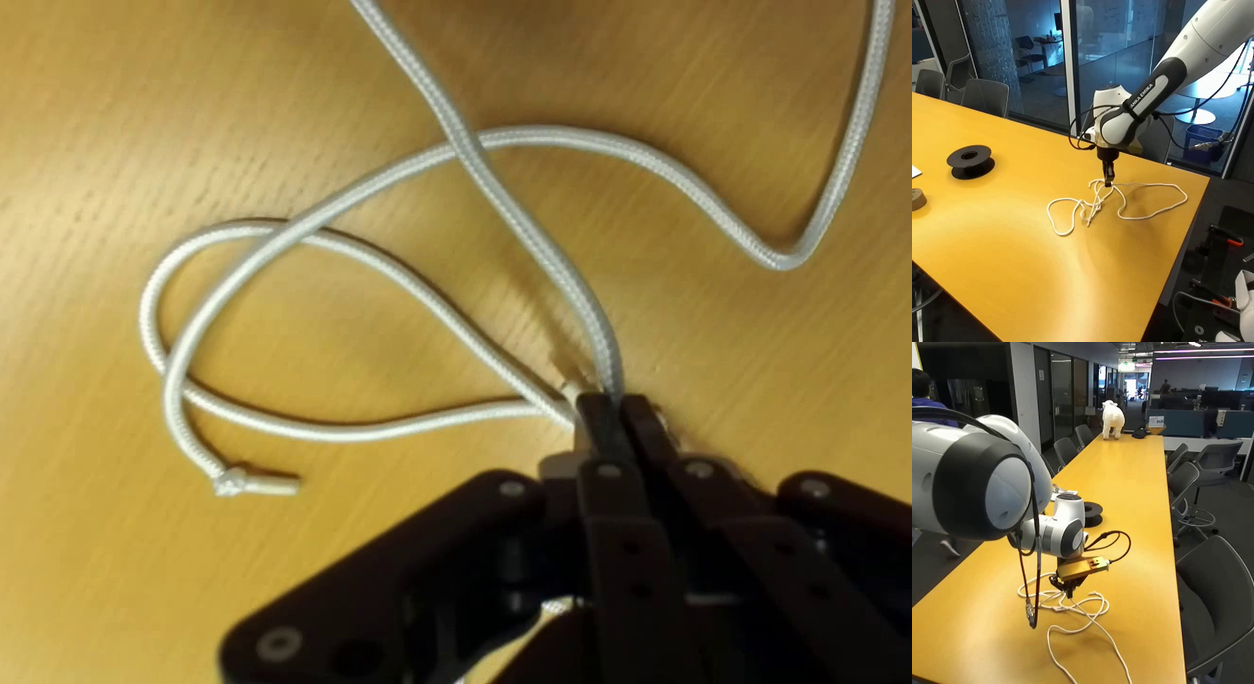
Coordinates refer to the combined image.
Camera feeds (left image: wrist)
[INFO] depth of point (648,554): 3.7 inches
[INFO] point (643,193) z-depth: 9.3 inches
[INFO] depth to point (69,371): 10.2 inches
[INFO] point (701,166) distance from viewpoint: 9.2 inches
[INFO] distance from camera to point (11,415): 10.4 inches
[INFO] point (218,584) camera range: 11.3 inches
